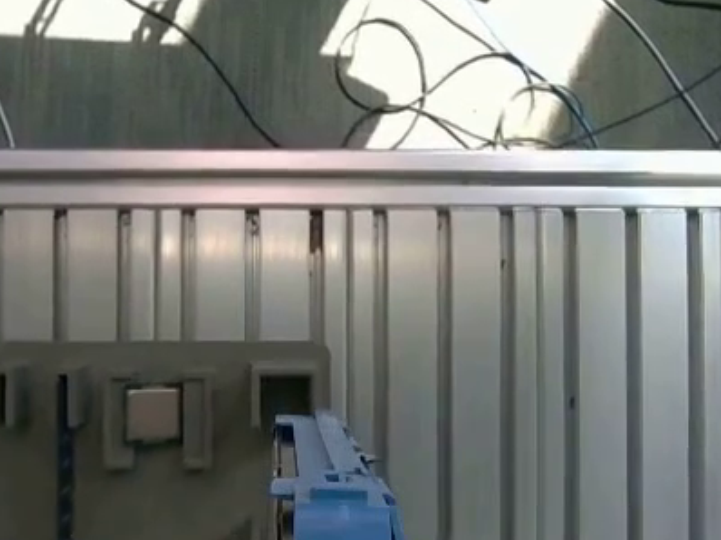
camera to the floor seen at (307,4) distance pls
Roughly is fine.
Around 1.3 m
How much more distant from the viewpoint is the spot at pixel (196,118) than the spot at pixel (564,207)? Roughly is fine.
Around 0.8 m
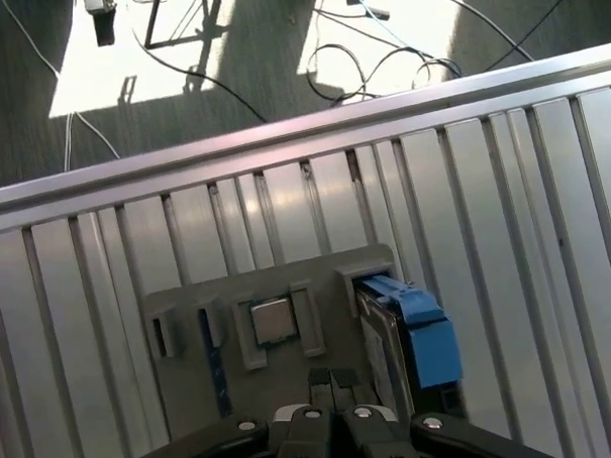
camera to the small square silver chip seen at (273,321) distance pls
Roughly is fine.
Around 0.3 m
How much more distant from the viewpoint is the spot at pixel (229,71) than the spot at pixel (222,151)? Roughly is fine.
Around 0.9 m
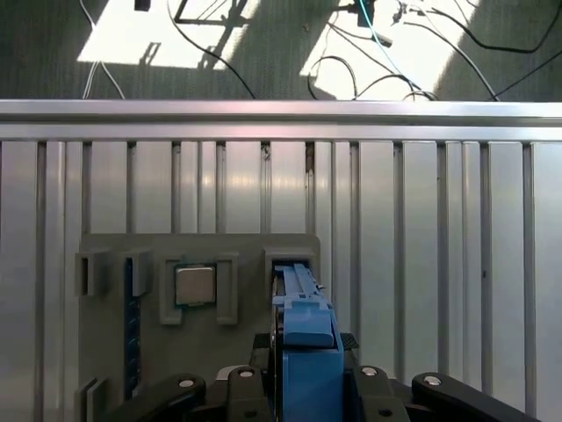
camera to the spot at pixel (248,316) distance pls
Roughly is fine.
Around 0.3 m
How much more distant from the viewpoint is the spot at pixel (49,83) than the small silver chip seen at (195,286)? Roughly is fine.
Around 0.9 m
